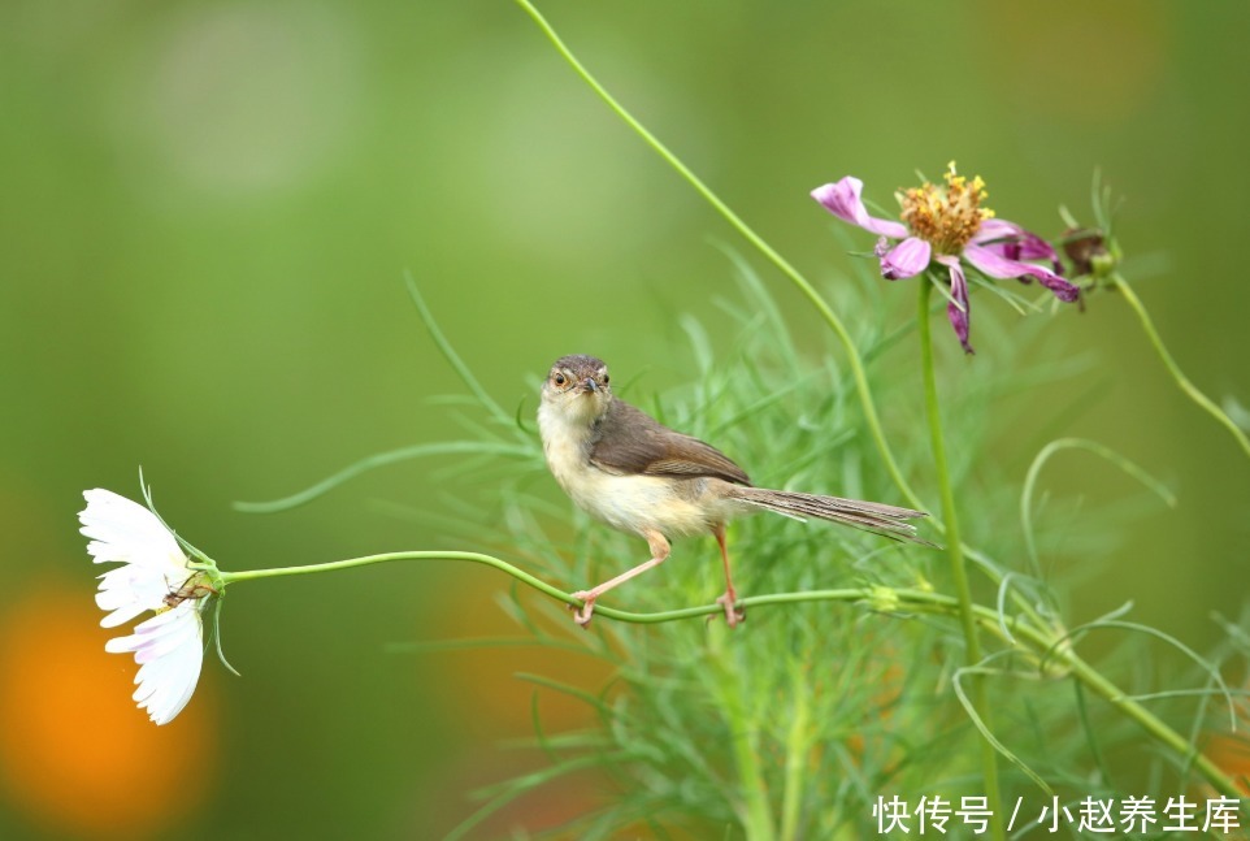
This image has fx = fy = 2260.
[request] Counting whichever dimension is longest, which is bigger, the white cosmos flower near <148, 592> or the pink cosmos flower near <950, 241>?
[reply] pink cosmos flower
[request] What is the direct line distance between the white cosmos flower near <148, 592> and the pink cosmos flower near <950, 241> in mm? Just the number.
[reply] 236
